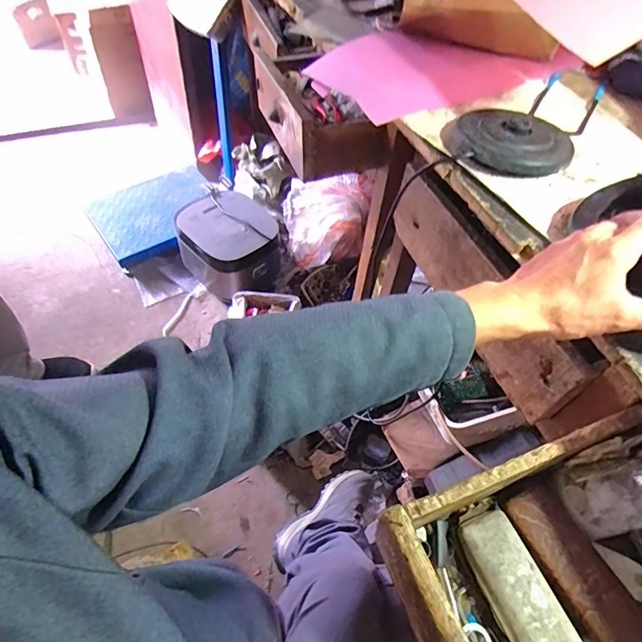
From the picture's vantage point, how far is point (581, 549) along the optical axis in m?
0.43

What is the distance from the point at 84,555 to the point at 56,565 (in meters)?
0.01

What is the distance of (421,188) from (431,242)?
82 mm

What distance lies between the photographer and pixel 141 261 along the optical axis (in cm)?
139.5

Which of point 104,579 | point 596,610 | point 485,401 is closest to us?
point 104,579

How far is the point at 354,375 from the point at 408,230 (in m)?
0.45

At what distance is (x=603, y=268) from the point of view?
34.4 cm

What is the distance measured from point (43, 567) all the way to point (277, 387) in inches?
6.42

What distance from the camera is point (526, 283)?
368mm

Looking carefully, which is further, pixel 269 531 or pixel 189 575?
pixel 269 531

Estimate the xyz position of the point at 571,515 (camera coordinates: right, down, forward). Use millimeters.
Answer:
(258, 201, 445)

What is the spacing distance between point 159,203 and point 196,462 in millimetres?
1471

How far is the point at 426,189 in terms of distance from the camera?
0.64 metres

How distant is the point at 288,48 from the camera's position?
39.46 inches

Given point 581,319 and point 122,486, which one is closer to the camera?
point 122,486

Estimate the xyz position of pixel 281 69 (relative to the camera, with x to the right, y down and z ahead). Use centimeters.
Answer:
(-8.4, -53.7, 92.1)

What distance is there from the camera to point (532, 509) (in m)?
0.44

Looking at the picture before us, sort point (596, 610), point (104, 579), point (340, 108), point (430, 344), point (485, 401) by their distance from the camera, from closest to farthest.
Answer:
1. point (104, 579)
2. point (430, 344)
3. point (596, 610)
4. point (340, 108)
5. point (485, 401)

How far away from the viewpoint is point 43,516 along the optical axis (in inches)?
8.39

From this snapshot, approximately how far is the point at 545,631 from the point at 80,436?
0.43 m

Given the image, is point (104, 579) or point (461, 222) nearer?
point (104, 579)

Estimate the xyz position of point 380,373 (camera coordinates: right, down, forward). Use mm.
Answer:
(46, 41, 332)

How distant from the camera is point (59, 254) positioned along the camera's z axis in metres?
1.45
